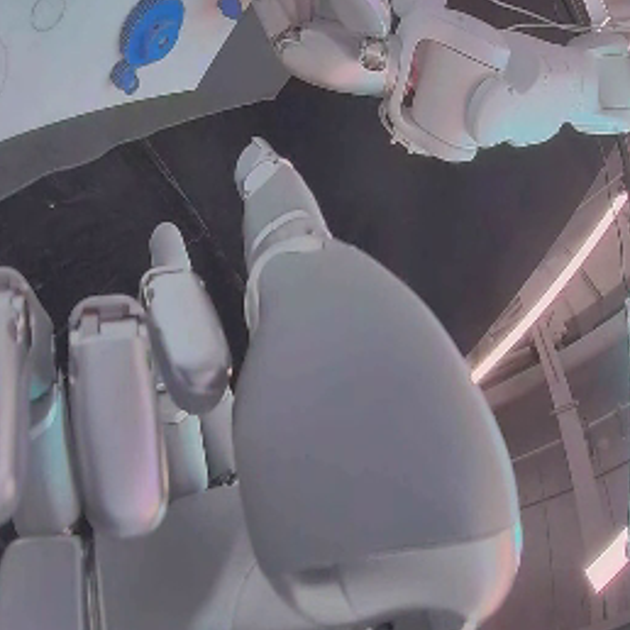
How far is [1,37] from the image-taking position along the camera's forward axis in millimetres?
100

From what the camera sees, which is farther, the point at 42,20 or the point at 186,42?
the point at 186,42

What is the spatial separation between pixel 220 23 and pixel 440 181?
923 millimetres

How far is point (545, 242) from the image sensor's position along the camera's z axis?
1206 millimetres

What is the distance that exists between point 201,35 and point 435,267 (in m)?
1.028

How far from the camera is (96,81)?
0.205 meters

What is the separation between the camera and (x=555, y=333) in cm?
269.8

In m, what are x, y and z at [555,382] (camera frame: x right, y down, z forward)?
(1.964, 0.455, 2.316)

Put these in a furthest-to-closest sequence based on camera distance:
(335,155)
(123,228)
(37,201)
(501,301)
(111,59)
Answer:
(501,301)
(335,155)
(123,228)
(37,201)
(111,59)

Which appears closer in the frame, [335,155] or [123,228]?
[123,228]

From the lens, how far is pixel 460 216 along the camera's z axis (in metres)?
1.103

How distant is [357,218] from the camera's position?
104.2cm

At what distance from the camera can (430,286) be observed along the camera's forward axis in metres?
1.168

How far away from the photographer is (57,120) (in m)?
0.196

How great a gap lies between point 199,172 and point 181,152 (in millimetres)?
68

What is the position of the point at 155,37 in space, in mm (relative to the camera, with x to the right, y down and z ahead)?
(-122, -177, 203)

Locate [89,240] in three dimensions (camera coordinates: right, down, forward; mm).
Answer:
(-524, -136, 642)

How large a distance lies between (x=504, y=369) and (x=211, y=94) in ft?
10.376

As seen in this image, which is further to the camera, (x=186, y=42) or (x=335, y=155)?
(x=335, y=155)

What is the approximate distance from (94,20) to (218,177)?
2.522ft

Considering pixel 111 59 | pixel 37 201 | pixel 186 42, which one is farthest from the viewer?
pixel 37 201

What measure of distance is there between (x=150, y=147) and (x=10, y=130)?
739 mm

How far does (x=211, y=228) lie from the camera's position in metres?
0.925
